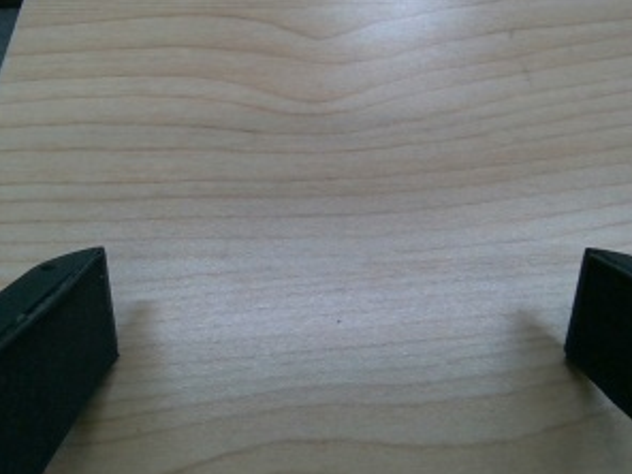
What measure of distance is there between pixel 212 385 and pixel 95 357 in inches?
0.97

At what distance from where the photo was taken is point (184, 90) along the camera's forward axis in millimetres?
125

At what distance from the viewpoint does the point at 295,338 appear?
9.6cm

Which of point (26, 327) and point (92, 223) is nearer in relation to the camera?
point (26, 327)

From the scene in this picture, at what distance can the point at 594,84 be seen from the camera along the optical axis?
13.1 centimetres

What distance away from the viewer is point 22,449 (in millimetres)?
59

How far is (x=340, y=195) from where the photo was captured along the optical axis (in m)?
0.112

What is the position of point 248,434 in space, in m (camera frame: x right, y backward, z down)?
(-0.013, -0.088, 0.038)

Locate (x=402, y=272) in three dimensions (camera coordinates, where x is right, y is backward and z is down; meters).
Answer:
(0.019, -0.103, 0.008)

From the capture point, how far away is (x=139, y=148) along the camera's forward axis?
117mm

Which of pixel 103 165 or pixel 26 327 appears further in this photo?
pixel 103 165

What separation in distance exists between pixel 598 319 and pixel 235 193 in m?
0.078

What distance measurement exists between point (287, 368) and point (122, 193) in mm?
58

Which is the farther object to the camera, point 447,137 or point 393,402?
point 447,137

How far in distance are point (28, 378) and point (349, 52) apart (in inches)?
4.47

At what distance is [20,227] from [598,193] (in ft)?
0.455

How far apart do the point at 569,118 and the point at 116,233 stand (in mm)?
119

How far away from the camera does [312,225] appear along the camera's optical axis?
0.355 feet

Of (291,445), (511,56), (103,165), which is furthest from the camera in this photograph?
(511,56)

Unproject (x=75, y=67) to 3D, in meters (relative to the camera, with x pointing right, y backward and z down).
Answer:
(-0.068, -0.129, -0.048)

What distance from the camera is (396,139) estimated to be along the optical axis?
12.0cm

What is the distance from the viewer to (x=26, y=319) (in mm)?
61

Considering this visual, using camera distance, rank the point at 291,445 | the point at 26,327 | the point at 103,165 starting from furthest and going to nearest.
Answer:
the point at 103,165 → the point at 291,445 → the point at 26,327
